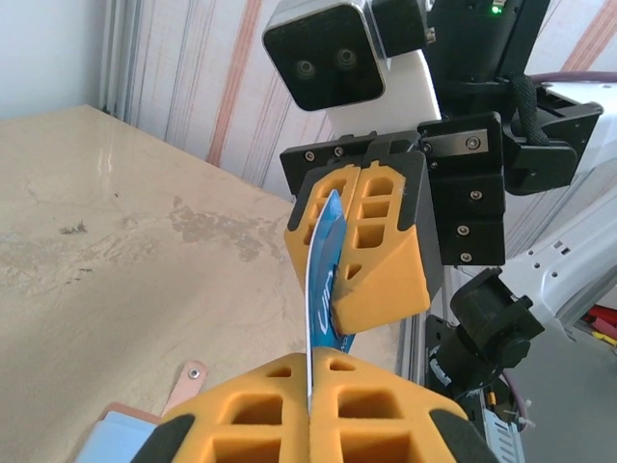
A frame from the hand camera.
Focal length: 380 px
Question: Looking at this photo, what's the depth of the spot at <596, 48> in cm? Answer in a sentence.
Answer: The estimated depth of the spot at <596, 48> from the camera is 54.4 cm.

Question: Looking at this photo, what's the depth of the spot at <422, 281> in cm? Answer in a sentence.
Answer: The estimated depth of the spot at <422, 281> from the camera is 12.8 cm.

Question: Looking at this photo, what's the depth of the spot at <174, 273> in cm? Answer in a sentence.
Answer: The estimated depth of the spot at <174, 273> from the camera is 46.4 cm.

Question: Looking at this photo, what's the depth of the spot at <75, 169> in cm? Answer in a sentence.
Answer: The estimated depth of the spot at <75, 169> from the camera is 56.6 cm.

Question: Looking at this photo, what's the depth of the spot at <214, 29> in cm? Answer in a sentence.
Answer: The estimated depth of the spot at <214, 29> from the camera is 69.9 cm.

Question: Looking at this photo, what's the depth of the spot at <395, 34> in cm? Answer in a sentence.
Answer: The estimated depth of the spot at <395, 34> from the camera is 13.7 cm.

